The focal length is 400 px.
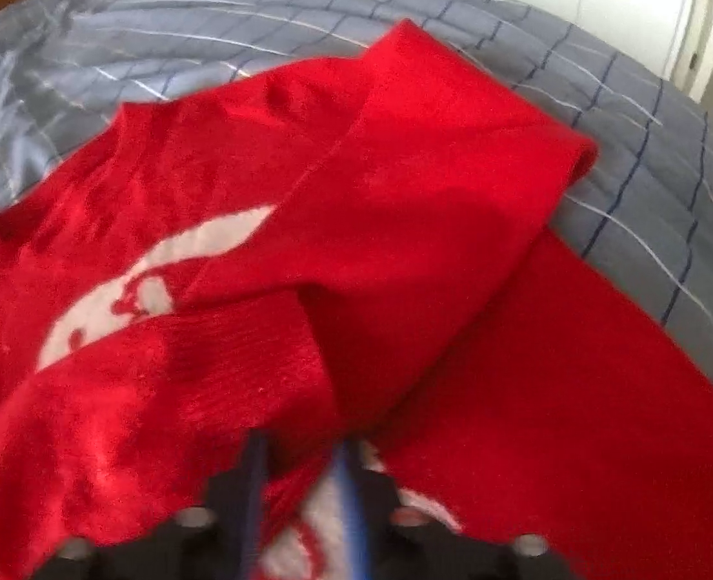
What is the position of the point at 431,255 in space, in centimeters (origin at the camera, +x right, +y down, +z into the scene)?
(3.1, -1.4, 15.9)

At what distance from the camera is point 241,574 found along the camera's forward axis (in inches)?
2.35

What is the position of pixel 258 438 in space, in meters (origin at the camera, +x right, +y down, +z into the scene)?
(-0.028, 0.043, 0.108)

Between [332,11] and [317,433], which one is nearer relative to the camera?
[317,433]

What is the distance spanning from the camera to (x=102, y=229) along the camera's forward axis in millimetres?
185

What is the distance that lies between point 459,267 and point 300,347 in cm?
7.2

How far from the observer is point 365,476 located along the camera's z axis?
9.4 centimetres

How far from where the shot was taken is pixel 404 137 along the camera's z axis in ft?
0.657

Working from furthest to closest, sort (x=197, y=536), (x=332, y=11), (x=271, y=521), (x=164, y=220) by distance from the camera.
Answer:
1. (x=332, y=11)
2. (x=164, y=220)
3. (x=271, y=521)
4. (x=197, y=536)

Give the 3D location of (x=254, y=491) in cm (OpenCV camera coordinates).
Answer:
(-2.4, 4.8, 8.5)

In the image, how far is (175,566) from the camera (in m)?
0.054

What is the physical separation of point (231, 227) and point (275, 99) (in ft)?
0.372

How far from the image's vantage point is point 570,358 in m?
0.139

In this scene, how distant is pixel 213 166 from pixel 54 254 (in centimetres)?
10.5

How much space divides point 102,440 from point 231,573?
0.089m

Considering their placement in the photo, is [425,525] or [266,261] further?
[266,261]

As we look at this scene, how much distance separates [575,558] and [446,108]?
207 mm

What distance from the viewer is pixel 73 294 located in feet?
0.531

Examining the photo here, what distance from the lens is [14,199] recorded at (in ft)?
0.702

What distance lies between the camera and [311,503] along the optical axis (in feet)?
0.368

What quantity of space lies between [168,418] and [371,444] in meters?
0.070

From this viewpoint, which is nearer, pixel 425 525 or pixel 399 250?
pixel 425 525

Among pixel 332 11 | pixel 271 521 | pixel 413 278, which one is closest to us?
pixel 271 521
